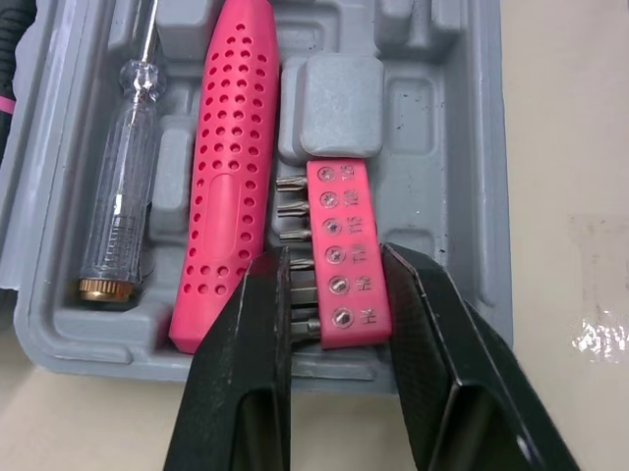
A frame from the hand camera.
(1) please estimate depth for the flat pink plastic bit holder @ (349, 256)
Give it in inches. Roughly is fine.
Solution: 4 in
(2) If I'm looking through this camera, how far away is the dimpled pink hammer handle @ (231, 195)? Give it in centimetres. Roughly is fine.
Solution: 10 cm
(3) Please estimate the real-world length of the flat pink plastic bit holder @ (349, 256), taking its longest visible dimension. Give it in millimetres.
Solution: 48 mm
